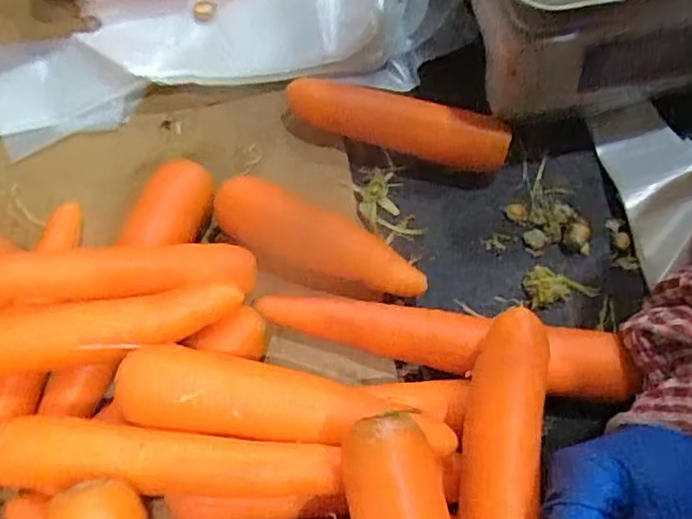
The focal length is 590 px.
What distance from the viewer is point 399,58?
40.3cm

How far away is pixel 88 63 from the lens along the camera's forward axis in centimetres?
39.2

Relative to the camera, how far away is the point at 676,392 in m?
0.273

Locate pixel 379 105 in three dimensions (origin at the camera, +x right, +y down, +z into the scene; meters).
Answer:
(0.021, -0.097, 0.372)

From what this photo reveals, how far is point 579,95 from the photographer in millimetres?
365

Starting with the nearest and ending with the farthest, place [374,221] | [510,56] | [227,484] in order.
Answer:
[227,484], [510,56], [374,221]

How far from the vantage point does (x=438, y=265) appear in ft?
1.214

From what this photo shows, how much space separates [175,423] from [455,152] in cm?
22.7

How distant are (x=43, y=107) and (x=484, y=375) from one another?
0.336 m

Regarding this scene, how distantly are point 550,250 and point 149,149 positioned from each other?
26.6cm

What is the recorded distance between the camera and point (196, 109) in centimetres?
40.5

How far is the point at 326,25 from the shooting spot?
1.266 feet

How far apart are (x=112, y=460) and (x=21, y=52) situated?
300 mm

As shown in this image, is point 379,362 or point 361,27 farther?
point 361,27

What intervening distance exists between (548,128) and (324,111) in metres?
0.143

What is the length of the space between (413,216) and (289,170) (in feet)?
0.282

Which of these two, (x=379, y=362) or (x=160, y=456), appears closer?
(x=160, y=456)

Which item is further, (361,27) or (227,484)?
(361,27)

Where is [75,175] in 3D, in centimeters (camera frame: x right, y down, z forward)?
(-17.8, -5.5, 39.2)

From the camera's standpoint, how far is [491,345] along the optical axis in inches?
11.61

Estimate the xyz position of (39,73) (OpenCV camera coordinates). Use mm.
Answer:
(-209, -127, 406)

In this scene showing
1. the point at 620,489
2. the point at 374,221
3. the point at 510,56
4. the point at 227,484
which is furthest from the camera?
the point at 374,221

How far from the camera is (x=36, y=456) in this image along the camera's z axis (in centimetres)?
27.4
